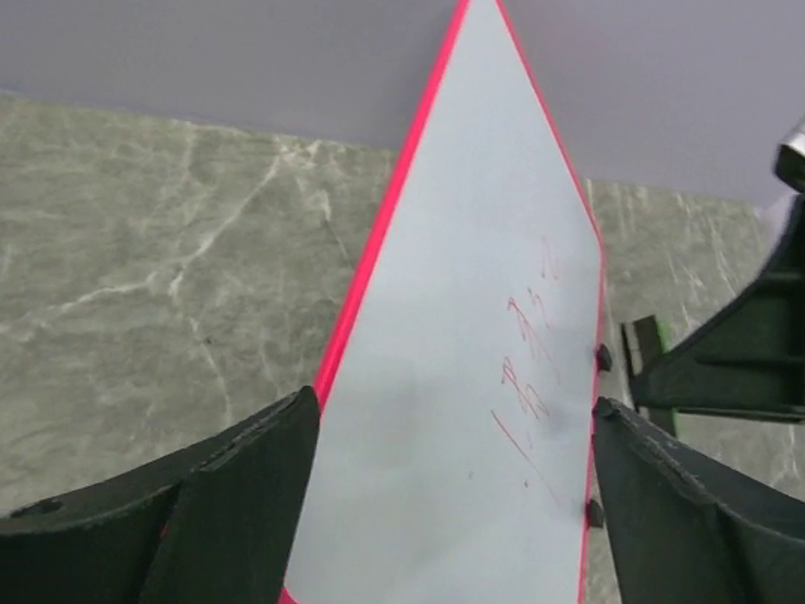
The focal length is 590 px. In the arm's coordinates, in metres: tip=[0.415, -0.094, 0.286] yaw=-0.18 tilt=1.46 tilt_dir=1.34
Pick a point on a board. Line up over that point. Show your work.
Board: pixel (439, 549)
Where the gripper would land: (354, 499)
Error right in the picture: about 0.053 m
Error up in the picture: about -0.002 m
Picture right, in the arm's axes = (cos(yaw), sin(yaw)) = (cos(-0.18), sin(-0.18)) = (0.984, -0.179)
Picture up, in the arm's axes = (-sin(yaw), cos(yaw)) = (0.179, 0.984)
Move = error right * picture right + error up * picture up = 0.053 * (0.984, -0.179) + (-0.002) * (0.179, 0.984) = (0.052, -0.011) m
Target = tip + move = (0.415, -0.094) + (0.052, -0.011) = (0.467, -0.105) m
Length of the move = sqrt(0.052^2 + (-0.011)^2) = 0.053 m
Lined up already (within 0.02 m)? 0.053 >= 0.02, so no
